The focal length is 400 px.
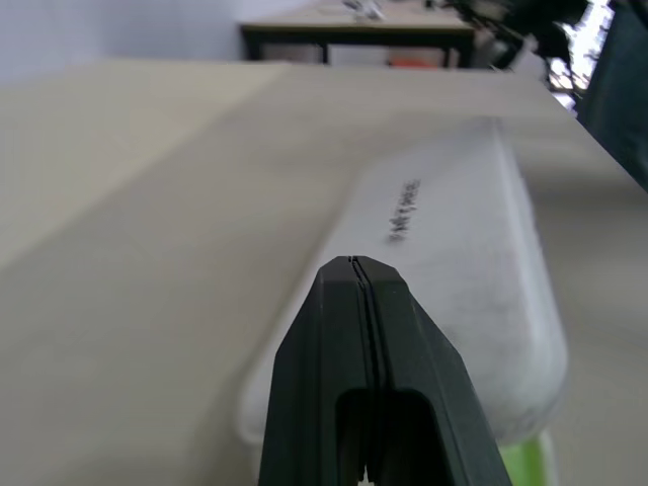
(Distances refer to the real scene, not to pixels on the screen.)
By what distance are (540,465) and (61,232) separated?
0.284 metres

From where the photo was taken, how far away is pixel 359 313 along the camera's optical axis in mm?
69

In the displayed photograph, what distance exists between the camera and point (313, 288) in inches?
3.03

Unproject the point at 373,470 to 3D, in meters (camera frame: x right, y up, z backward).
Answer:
(0.009, -0.038, -0.067)

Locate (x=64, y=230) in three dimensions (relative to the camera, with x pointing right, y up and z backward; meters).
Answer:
(-0.170, 0.010, -0.259)

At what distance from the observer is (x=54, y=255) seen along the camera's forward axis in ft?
0.772

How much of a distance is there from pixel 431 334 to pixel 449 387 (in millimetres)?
11

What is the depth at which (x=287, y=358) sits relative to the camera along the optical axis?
0.217 feet

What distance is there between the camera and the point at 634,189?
29.3 centimetres

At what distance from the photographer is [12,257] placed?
0.235m

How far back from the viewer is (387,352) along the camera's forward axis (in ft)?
0.202

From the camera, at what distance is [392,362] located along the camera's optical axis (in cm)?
6.0

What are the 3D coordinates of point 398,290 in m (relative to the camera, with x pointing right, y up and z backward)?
(0.014, -0.008, -0.074)

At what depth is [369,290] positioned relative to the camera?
73 millimetres
